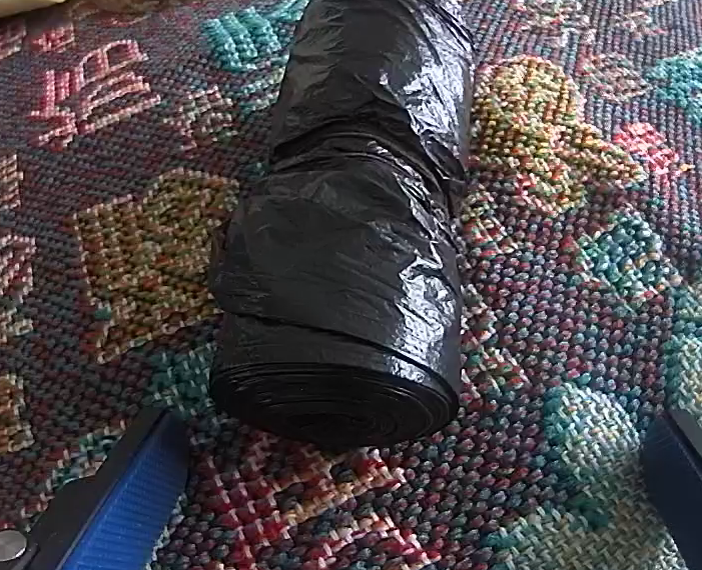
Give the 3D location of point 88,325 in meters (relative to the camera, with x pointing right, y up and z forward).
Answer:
(-0.062, -0.010, 0.137)

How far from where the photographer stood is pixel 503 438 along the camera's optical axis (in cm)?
11.3

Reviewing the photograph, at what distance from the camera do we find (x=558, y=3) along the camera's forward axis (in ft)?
0.658

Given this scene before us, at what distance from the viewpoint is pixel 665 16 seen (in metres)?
0.194

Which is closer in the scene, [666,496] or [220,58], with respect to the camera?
[666,496]

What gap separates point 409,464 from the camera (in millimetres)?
113

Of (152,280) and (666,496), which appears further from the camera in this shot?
(152,280)

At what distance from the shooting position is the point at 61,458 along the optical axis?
0.119m

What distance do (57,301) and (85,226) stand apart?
0.078 feet

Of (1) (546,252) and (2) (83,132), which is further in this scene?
(2) (83,132)

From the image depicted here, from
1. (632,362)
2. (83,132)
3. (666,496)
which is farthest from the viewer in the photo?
(83,132)

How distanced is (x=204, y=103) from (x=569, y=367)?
128 mm

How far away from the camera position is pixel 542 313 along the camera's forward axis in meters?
0.127

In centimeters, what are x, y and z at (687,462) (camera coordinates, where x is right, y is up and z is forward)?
(5.3, -3.0, 8.6)

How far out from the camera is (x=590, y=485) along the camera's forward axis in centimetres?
10.5

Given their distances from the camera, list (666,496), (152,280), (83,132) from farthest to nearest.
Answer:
(83,132) > (152,280) > (666,496)

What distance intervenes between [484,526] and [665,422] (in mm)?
38

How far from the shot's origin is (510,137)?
151 mm

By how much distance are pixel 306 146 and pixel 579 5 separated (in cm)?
14.4

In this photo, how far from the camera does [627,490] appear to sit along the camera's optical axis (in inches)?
4.05

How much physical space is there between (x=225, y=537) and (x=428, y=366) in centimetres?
5.2

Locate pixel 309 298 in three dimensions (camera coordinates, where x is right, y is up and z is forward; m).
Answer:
(-0.006, -0.002, 0.096)

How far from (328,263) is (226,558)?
0.193 ft
